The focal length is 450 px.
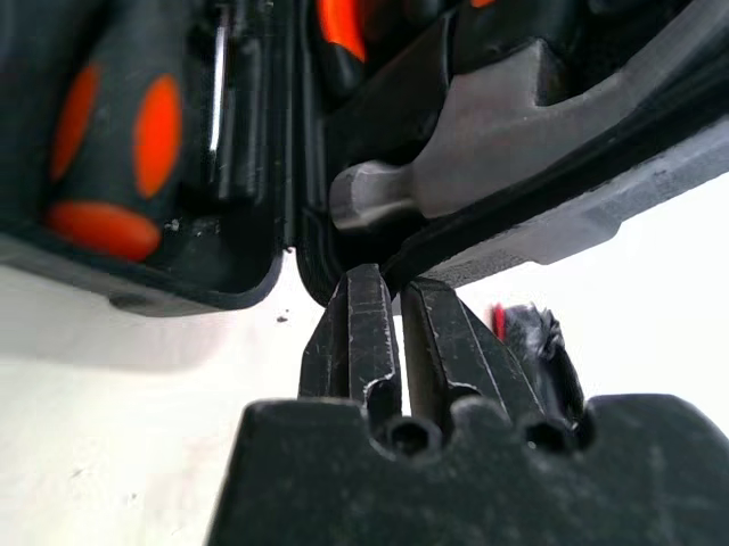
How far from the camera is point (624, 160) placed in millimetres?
83

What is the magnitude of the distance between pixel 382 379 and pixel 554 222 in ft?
0.170

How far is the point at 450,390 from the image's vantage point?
0.214 ft

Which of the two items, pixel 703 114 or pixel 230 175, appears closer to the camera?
pixel 703 114

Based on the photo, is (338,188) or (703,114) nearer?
(703,114)

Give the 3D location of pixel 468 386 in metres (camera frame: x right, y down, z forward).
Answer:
(0.016, 0.017, 0.066)

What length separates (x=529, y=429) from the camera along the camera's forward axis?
6.1cm

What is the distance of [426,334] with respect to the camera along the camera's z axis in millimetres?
76

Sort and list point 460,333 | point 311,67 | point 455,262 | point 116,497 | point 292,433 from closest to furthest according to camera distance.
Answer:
1. point 292,433
2. point 460,333
3. point 455,262
4. point 116,497
5. point 311,67

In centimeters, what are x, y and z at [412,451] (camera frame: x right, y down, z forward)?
(0.7, 2.5, 6.2)

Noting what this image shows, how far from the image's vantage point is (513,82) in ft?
0.356

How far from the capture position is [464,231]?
0.099 m

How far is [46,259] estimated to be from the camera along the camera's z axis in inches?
4.26

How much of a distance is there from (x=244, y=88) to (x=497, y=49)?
9.0cm

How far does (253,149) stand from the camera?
159 millimetres

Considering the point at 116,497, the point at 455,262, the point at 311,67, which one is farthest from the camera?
the point at 311,67

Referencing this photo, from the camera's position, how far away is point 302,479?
0.052m

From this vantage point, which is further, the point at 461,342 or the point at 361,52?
the point at 361,52

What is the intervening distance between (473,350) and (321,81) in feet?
0.458

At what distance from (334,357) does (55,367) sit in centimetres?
11.0

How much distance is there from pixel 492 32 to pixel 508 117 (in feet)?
0.101

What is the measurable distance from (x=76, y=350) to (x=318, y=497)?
0.125m

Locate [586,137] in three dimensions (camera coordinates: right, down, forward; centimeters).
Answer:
(4.5, -2.7, 8.9)
